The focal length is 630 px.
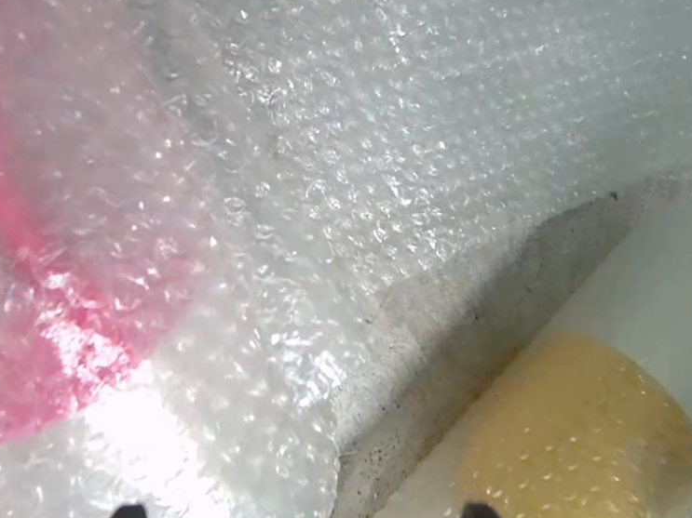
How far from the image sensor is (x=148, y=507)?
0.17 meters

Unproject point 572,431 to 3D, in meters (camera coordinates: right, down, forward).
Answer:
(0.095, 0.067, 0.286)

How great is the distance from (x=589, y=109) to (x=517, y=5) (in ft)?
0.24

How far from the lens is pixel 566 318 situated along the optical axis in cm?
32.2

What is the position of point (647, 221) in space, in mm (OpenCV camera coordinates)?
(165, -22, 358)

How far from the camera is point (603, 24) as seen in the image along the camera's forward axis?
12.52 inches

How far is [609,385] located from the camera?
0.29 metres

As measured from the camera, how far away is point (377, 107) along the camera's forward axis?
252mm

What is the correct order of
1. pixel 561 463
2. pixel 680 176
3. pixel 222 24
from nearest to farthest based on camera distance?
pixel 222 24 < pixel 561 463 < pixel 680 176

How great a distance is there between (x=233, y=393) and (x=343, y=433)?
0.382 ft

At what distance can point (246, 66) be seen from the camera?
8.60 inches

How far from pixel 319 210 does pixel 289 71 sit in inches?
2.10

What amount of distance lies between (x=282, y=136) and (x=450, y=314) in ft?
0.40

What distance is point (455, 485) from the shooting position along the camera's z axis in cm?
29.3

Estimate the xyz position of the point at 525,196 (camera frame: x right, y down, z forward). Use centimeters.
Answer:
(8.7, -3.0, 31.3)

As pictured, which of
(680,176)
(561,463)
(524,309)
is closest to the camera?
(561,463)

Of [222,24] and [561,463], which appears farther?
[561,463]

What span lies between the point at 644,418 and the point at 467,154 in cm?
12.8

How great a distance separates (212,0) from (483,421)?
0.21 metres

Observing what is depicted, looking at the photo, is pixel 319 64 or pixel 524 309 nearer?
pixel 319 64

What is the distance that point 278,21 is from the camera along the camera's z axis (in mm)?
221

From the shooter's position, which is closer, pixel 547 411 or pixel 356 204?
pixel 356 204

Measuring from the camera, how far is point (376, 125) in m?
0.25
